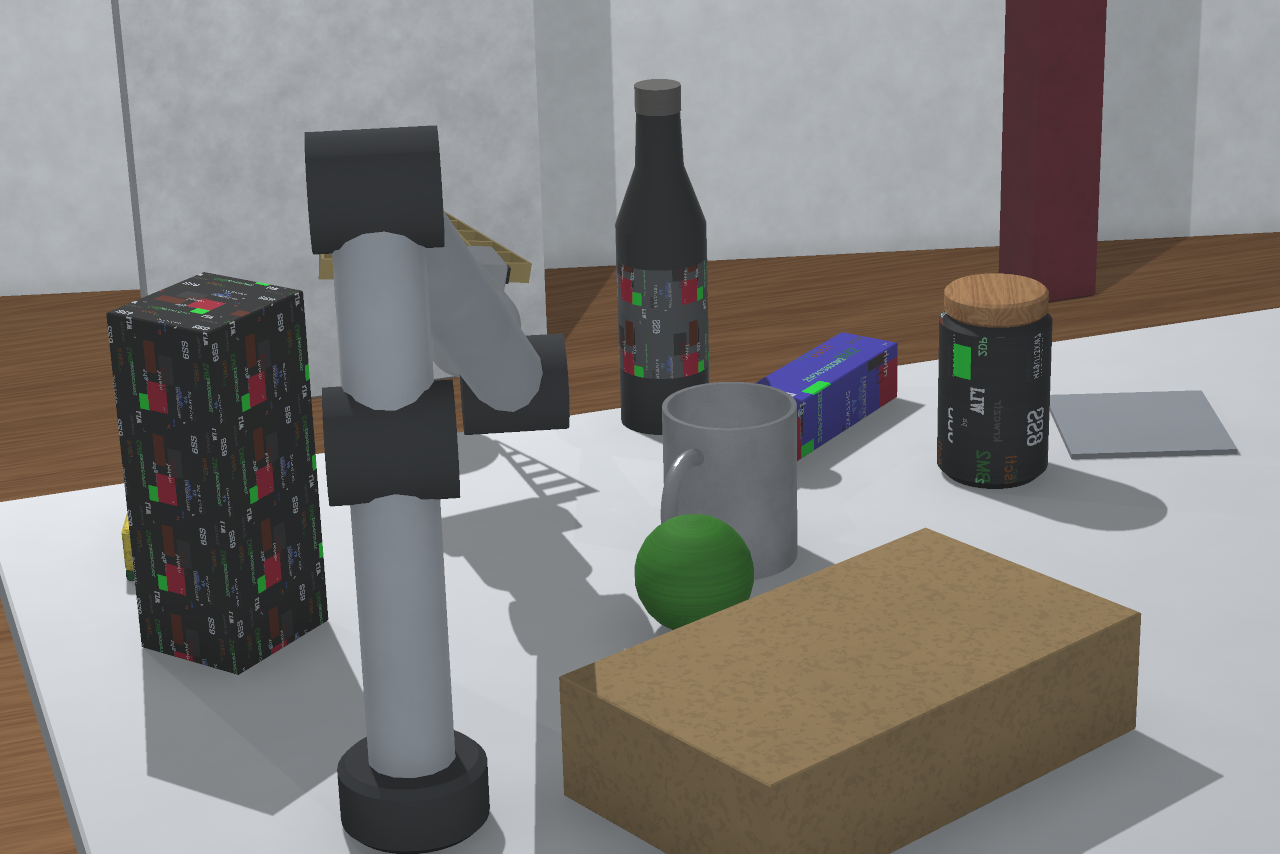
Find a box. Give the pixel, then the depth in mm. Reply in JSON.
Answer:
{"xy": [219, 469], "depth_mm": 1379}

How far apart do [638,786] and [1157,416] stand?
2.064ft

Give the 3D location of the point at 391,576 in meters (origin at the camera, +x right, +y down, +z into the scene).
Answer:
(-0.115, 0.069, 1.203)

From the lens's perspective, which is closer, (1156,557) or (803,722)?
(803,722)

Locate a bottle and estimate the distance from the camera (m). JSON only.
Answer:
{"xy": [660, 266], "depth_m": 1.694}

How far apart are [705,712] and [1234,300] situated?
9.712 ft

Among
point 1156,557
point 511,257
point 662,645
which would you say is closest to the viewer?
point 662,645

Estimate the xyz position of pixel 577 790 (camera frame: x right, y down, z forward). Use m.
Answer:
(-0.031, 0.178, 1.281)

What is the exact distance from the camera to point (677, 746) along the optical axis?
1208mm

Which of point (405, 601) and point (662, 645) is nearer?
point (405, 601)

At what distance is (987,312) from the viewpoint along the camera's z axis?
1593 millimetres

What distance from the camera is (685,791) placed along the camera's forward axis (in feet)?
3.977

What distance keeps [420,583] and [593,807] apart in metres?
0.153

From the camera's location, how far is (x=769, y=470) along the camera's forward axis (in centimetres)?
150.2

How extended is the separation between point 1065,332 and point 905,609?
265.0cm

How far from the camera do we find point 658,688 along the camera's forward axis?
4.107ft

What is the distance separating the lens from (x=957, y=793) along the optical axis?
1.254 metres

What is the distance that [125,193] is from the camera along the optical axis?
4165 millimetres

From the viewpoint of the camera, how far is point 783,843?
117.8cm
